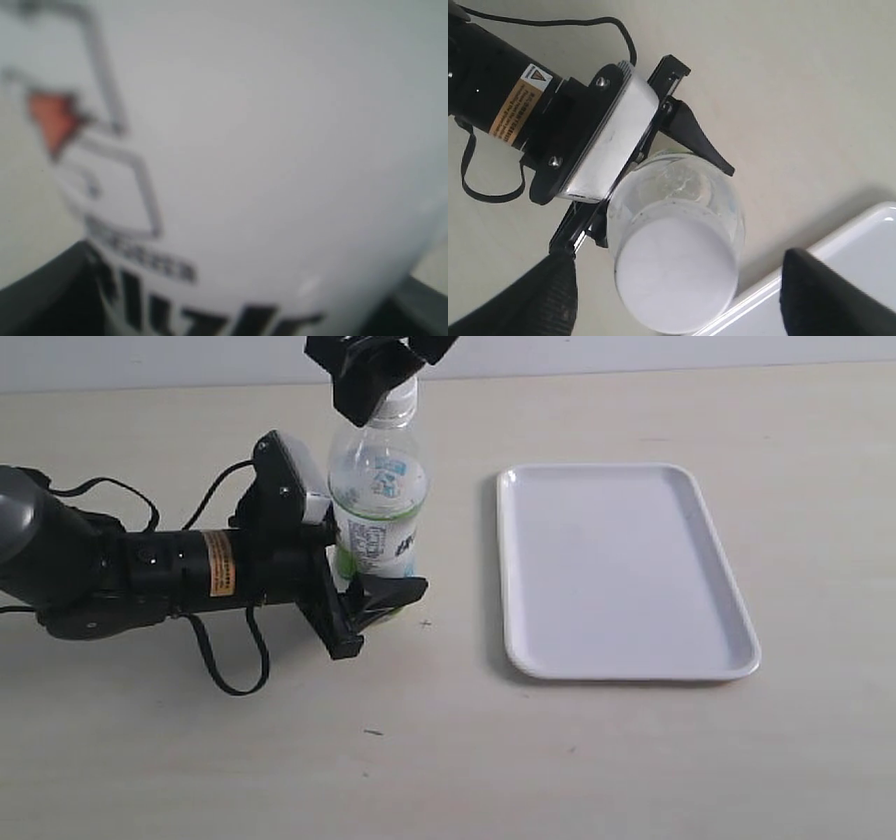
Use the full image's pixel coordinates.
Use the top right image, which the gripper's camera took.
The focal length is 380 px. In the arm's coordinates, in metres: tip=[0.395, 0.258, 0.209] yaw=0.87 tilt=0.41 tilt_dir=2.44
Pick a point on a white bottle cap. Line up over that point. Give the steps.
White bottle cap: at (674, 274)
Going straight down, the gripper lands at: (680, 279)
Error right in the picture ≈ -0.003 m
Error up in the picture ≈ 0.003 m
Picture right, in the arm's axes = (cos(yaw), sin(yaw)) = (cos(0.87), sin(0.87)) = (0.645, 0.764)
Picture up, in the arm's axes = (-sin(yaw), cos(yaw)) = (-0.764, 0.645)
Move = error right × picture right + error up × picture up = -0.003 × (0.645, 0.764) + 0.003 × (-0.764, 0.645) = (-0.004, 0.000) m
New position = tip + move = (0.395, 0.258) + (-0.004, 0.000) = (0.391, 0.258) m
Distance to move = √((-0.004)² + 0.000²) = 0.004 m
Lined up before moving (within 0.02 m)? 0.004 < 0.02, so yes
